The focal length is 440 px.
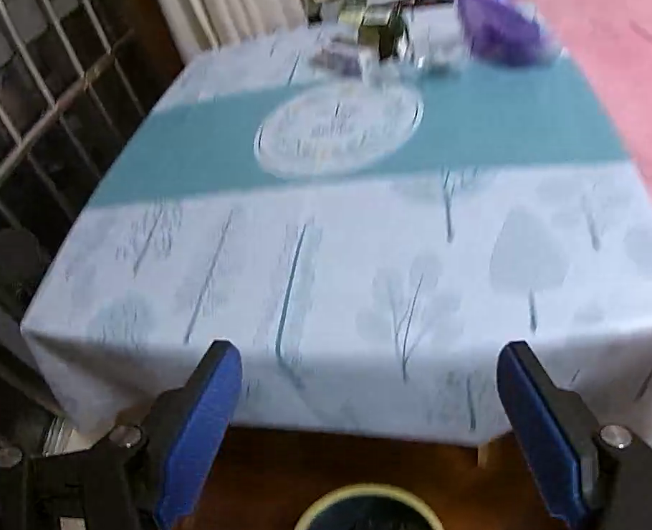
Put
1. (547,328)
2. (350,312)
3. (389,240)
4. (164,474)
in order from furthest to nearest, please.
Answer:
(389,240)
(350,312)
(547,328)
(164,474)

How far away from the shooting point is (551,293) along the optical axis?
0.284 metres

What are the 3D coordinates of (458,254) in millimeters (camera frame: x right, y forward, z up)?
(102, 329, 7)

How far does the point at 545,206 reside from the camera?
1.090ft

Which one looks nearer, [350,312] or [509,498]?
[350,312]

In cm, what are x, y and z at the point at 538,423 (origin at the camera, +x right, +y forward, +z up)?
(4.5, 8.2, -3.5)

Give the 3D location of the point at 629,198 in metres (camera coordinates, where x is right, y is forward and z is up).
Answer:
(0.259, 0.309, 0.053)

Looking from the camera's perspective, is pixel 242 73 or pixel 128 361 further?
pixel 242 73

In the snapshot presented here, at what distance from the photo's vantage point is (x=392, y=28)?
49.3 centimetres

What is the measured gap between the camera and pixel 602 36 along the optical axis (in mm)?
719

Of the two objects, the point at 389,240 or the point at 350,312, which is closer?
the point at 350,312

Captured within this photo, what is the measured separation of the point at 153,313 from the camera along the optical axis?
1.257ft

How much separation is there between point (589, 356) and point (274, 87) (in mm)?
534

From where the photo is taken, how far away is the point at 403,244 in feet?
1.154

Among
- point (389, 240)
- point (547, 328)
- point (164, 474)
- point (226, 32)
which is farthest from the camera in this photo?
point (226, 32)

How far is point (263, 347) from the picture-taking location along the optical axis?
0.327 metres

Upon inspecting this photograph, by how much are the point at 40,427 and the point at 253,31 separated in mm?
1033

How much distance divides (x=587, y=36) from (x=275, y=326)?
2.922 ft

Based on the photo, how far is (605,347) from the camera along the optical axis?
0.259m

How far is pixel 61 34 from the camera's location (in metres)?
0.715

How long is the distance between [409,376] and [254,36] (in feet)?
3.232

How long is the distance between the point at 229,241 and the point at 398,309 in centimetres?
18.4

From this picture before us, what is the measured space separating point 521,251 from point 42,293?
1.701 feet
